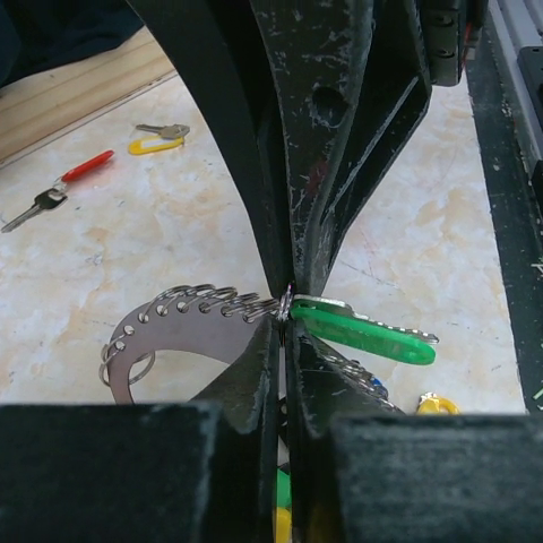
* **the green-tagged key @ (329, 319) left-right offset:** 14 millimeters to the right
